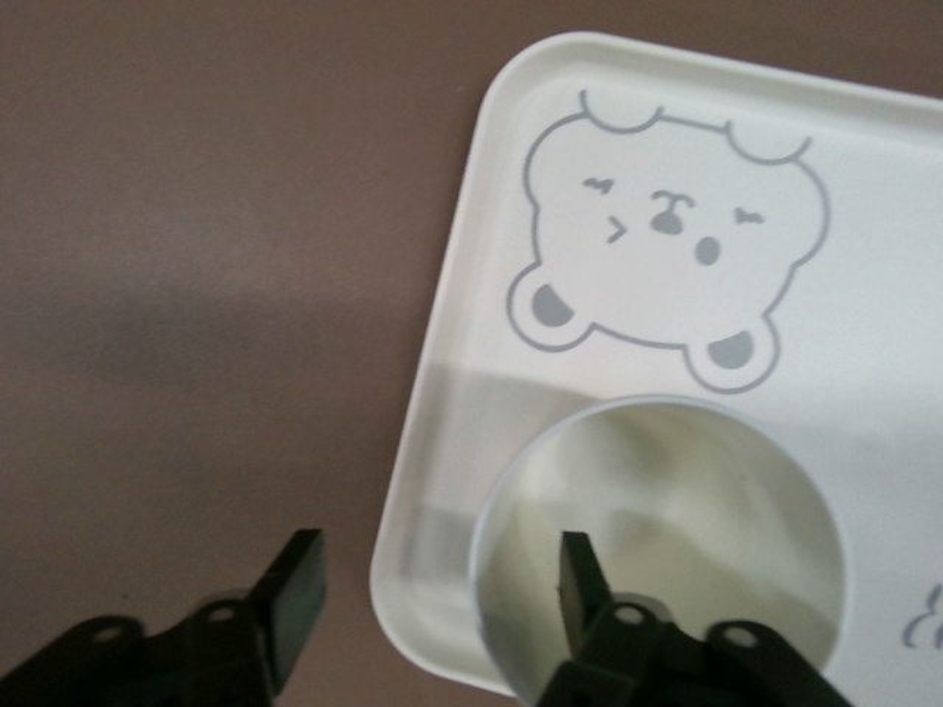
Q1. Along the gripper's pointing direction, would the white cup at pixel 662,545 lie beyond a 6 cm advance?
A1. no

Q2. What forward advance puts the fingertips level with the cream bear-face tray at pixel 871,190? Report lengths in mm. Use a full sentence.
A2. Along the tool axis, the cream bear-face tray at pixel 871,190 sits beyond the tool tip by 34 mm.

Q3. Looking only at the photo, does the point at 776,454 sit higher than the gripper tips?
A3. Yes.

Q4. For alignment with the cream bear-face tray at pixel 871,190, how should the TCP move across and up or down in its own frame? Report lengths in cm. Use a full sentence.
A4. To center the cream bear-face tray at pixel 871,190 on the tool axis, the gripper moves 14.2 cm to the right and 11.6 cm up.

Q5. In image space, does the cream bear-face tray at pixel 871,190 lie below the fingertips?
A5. No.

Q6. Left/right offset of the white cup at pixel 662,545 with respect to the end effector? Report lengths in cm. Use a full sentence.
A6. The left/right displacement of the white cup at pixel 662,545 relative to the tool tip is 7.3 cm to the right.

